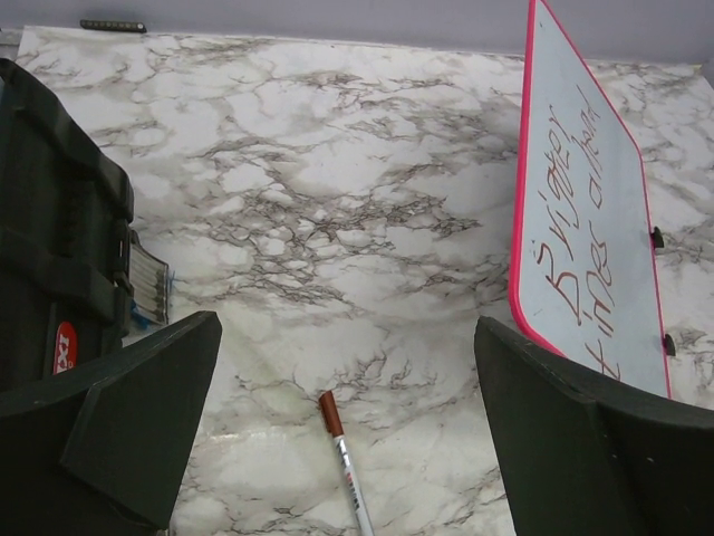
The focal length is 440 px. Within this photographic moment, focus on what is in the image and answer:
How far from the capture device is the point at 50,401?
7.4cm

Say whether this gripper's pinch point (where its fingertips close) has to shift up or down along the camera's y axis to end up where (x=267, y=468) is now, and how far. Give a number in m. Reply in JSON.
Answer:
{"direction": "down", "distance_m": 0.152}

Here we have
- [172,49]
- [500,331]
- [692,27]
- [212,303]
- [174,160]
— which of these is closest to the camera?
[500,331]

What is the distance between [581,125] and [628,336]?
0.23 m

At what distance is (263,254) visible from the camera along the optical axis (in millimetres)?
473

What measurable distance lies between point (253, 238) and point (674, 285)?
535 mm

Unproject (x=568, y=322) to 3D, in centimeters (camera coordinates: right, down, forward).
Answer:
(16.1, 3.8, 33.5)

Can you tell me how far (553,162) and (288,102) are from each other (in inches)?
13.91

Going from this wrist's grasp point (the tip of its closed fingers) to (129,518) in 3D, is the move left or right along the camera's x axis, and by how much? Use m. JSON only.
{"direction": "left", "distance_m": 0.045}

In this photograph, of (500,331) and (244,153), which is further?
(244,153)

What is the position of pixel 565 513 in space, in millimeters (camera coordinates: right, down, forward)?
(40, 46, 84)

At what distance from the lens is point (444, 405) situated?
43.5 cm

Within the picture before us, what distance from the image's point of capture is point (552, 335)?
0.31 meters

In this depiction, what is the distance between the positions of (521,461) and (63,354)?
26.7cm

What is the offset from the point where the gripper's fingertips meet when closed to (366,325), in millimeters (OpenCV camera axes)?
(13, 36, 309)

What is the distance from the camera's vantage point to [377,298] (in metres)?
0.47

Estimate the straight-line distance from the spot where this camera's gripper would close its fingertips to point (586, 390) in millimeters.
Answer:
81

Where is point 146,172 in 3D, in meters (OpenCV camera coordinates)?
(-0.242, -0.114, 0.492)

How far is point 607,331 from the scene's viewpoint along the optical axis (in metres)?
0.38

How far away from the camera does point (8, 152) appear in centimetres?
24.7

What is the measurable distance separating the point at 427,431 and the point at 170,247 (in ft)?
1.06

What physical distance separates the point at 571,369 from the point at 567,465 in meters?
0.03

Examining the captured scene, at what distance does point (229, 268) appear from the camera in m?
0.46

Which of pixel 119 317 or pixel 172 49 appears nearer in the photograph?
pixel 119 317

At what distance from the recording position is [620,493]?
0.07 meters

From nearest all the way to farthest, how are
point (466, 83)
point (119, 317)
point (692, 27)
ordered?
1. point (119, 317)
2. point (466, 83)
3. point (692, 27)
